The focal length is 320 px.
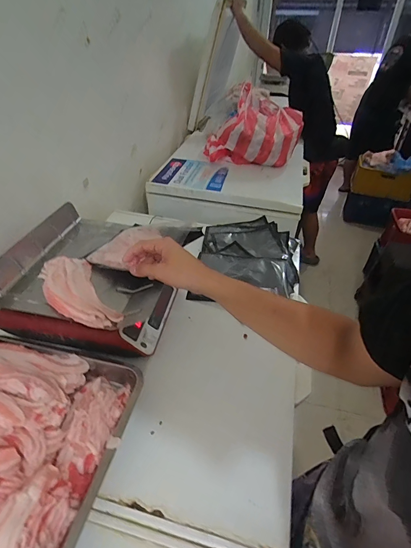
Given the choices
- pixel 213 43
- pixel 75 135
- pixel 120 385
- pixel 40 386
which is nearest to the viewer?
pixel 40 386

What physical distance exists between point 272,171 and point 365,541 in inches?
49.49

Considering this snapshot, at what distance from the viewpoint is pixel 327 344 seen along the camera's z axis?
0.452 metres

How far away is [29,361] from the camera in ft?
1.894

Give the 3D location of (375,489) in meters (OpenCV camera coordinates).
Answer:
(0.183, 0.231, 0.339)

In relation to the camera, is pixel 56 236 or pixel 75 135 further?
pixel 75 135

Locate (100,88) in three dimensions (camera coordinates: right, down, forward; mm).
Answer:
(-424, -745, 1292)

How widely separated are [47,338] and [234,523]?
47.4 centimetres

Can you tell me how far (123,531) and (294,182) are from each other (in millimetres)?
1291

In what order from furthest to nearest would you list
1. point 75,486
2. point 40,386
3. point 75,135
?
point 75,135 > point 40,386 > point 75,486

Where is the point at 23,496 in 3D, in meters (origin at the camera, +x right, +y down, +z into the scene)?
(-0.237, 0.290, 0.410)

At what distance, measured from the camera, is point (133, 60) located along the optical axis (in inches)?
53.75

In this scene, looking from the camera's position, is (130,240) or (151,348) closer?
(151,348)

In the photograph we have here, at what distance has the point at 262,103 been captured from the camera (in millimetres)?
1423

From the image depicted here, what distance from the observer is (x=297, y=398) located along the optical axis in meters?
0.610

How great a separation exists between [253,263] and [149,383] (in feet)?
1.472

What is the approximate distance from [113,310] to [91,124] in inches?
37.90

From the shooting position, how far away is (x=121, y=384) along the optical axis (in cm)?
59.1

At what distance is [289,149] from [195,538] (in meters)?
1.377

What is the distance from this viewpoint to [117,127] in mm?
1360

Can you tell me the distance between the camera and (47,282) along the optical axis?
63.2 cm

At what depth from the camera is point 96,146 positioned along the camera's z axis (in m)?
1.286

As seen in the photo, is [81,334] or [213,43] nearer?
[81,334]
